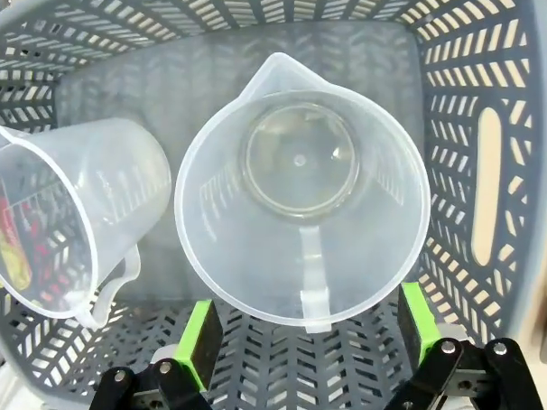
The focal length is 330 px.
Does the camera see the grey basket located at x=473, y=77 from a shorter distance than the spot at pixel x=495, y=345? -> No
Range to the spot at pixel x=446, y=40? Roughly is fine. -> 154 millimetres
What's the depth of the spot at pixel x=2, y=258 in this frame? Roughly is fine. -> 140 millimetres
